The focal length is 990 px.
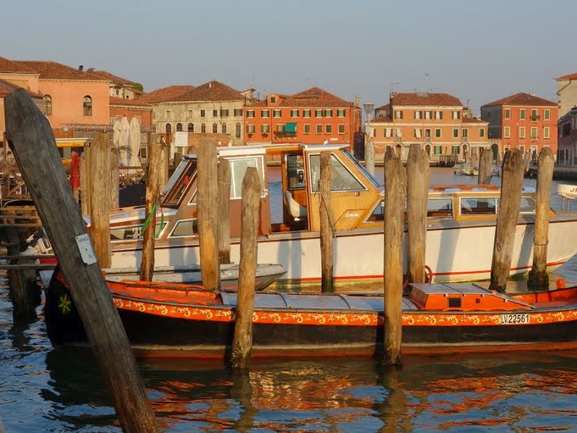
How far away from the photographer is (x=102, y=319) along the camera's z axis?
5.24 meters

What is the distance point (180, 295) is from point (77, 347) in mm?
1385

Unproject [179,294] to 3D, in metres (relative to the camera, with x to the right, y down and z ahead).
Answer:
(-1.31, 0.93, 11.91)

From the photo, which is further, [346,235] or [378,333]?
[346,235]

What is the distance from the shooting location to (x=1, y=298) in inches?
679

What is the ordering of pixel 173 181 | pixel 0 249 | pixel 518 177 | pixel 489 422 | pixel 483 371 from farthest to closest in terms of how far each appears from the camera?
pixel 0 249 → pixel 173 181 → pixel 518 177 → pixel 483 371 → pixel 489 422

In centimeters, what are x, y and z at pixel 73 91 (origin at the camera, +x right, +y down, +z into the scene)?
(-1648, -954, 7634)

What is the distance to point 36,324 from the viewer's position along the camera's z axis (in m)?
14.4

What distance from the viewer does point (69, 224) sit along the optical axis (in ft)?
16.6

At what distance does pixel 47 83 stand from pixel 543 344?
68395 mm

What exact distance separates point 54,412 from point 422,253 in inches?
215

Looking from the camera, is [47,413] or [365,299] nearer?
[47,413]

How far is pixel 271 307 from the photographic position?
11510mm

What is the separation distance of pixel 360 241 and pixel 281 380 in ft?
18.8

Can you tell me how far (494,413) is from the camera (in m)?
9.97

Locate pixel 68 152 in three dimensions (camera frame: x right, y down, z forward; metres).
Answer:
(-10.03, -2.89, 45.41)

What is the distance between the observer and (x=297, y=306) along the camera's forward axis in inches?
460

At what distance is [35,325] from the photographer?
14.3 m

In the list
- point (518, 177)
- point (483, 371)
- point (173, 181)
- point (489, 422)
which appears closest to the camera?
point (489, 422)

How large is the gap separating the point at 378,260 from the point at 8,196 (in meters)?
11.7

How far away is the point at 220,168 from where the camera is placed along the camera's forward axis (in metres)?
12.8

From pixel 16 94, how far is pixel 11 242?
45.6 ft

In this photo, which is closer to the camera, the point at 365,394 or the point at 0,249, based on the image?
the point at 365,394
